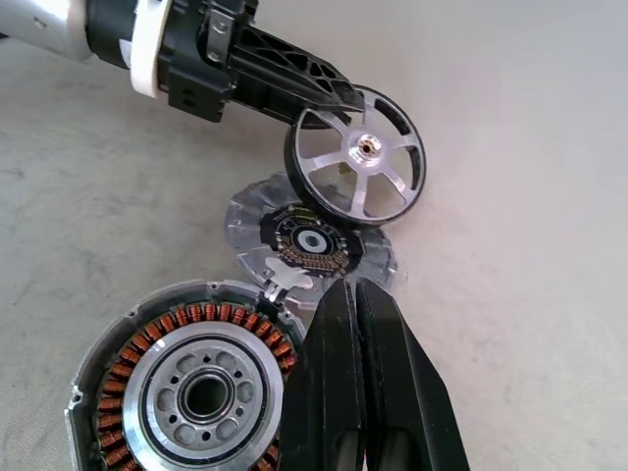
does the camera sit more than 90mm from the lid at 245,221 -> yes
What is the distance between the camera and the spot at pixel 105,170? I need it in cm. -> approx. 22.4cm
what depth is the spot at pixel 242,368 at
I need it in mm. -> approx. 156mm
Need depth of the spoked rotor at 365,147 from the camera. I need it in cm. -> approx. 21.7cm
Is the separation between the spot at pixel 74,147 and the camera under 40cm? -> yes
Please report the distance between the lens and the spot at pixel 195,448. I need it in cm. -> approx. 13.8cm
